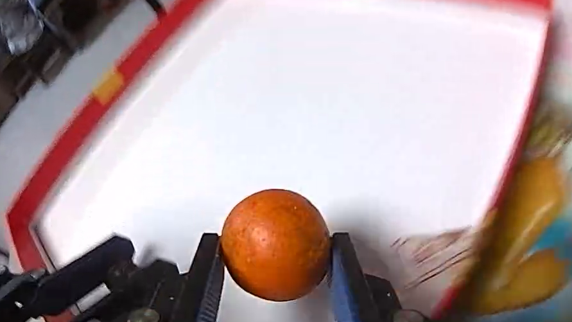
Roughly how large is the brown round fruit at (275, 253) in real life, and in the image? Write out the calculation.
True span ≈ 3.1 cm
Endpoints: (275, 189), (275, 300)
Apparent span = 300 - 189 = 111 px
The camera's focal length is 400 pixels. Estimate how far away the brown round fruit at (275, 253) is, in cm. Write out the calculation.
Depth = focal length · true span / apparent span = 400 · 3.1 / 111 = 11.2 cm
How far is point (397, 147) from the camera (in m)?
0.16
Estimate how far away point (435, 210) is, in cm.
13.3
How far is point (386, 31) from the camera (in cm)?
19.6
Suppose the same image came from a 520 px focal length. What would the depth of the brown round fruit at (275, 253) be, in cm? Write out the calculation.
Depth = focal length · true span / apparent span = 520 · 3.1 / 111 = 14.5 cm
